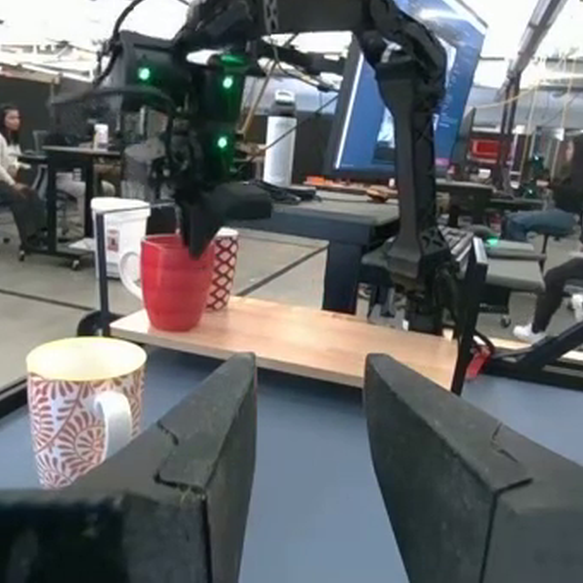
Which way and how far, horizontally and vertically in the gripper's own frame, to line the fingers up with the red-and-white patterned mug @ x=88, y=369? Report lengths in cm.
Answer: It's 13.2 centimeters to the left and 13.4 centimeters down in the gripper's frame.
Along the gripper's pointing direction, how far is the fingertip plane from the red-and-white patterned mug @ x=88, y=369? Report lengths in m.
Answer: It's 0.244 meters.
